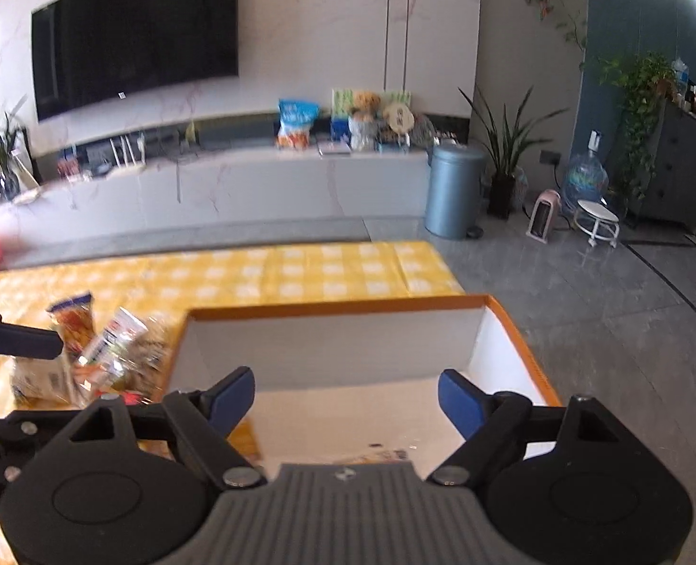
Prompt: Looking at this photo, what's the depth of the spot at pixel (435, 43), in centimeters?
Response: It's about 144.9 centimeters away.

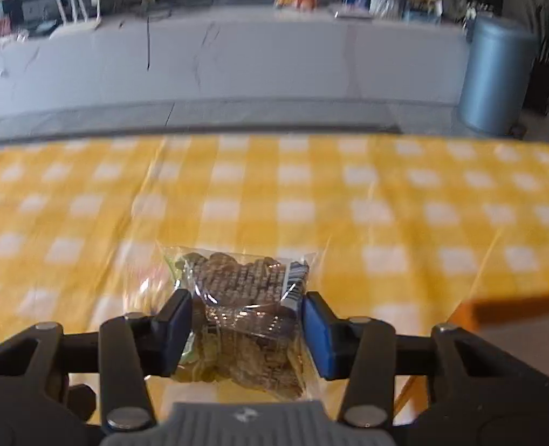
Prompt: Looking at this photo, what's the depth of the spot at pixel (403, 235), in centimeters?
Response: It's about 31.5 centimeters away.

